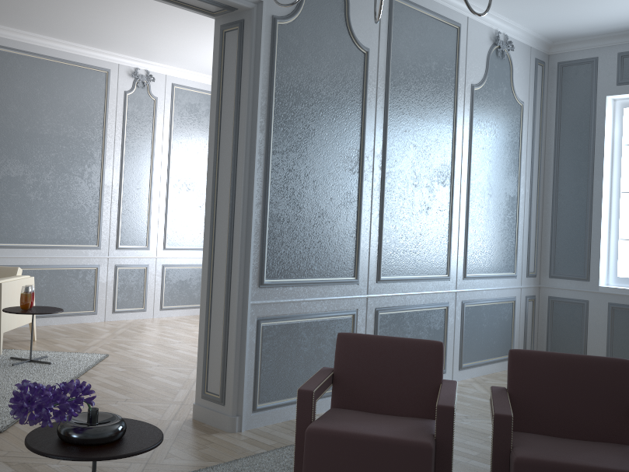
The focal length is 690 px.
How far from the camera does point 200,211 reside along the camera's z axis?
7.86 metres

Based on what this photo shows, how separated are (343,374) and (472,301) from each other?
2526 millimetres

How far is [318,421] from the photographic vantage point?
2560mm

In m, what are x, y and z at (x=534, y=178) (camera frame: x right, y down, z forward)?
(1.86, -0.49, 5.90)

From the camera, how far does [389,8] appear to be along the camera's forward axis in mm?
4344

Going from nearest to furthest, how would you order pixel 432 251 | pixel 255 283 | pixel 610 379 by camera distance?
1. pixel 610 379
2. pixel 255 283
3. pixel 432 251

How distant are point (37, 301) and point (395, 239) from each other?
12.4 ft

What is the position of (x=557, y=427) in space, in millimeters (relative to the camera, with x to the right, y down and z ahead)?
(921, 724, 2688)

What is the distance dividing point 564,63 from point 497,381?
9.00 feet

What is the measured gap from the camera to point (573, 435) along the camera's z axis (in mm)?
2670

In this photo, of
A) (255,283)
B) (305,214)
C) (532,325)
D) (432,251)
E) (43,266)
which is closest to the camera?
(255,283)

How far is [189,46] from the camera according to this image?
6493 mm

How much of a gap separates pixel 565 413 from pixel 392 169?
2111 millimetres

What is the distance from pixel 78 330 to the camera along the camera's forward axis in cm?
642

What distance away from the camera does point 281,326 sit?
377 centimetres

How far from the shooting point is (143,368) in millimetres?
4918

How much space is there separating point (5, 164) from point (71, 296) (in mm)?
1437

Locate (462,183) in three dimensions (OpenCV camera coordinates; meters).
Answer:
(1.07, -0.39, 5.06)

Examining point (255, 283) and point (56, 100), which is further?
point (56, 100)

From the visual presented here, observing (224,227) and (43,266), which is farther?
(43,266)

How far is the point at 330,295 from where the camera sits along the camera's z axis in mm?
4050

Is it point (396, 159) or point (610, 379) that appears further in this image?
point (396, 159)

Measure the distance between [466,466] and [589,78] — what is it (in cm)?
380
